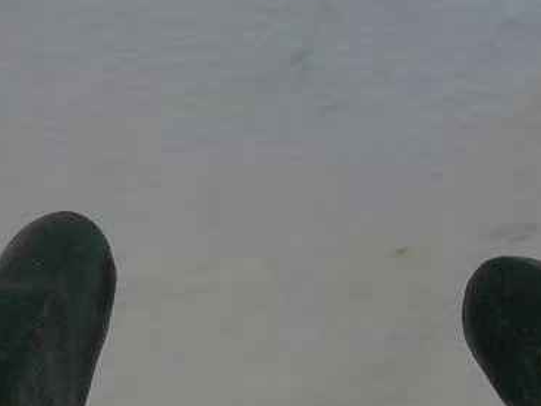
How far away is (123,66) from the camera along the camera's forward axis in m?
0.25

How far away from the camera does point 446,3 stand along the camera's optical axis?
25.8 centimetres

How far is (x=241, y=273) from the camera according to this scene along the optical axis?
13.48 inches

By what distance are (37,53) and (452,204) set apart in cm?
22.6

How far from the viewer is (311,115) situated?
11.10 inches

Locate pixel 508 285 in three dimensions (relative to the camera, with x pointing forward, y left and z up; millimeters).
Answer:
(95, -38, -13)

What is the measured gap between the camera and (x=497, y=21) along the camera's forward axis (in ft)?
0.88

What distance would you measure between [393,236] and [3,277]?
0.944 ft

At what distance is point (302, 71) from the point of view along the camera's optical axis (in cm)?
26.6

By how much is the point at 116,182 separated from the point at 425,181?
161 millimetres

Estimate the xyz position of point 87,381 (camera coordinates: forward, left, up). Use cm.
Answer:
(8.7, 2.8, -2.7)

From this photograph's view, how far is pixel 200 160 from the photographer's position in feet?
0.94

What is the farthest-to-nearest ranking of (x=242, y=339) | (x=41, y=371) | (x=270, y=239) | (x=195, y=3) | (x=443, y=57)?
(x=242, y=339)
(x=270, y=239)
(x=443, y=57)
(x=195, y=3)
(x=41, y=371)

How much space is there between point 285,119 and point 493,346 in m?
0.20

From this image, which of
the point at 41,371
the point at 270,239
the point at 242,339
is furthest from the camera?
the point at 242,339

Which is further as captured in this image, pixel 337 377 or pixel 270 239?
pixel 337 377

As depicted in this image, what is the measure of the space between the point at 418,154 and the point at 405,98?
3.6cm

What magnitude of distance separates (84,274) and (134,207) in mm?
214

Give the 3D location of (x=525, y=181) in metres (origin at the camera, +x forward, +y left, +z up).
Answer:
(0.335, -0.141, 0.012)

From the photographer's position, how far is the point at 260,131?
0.926 feet

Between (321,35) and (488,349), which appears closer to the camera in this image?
(488,349)

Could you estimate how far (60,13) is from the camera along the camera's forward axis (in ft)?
0.76

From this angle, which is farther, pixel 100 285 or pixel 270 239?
pixel 270 239
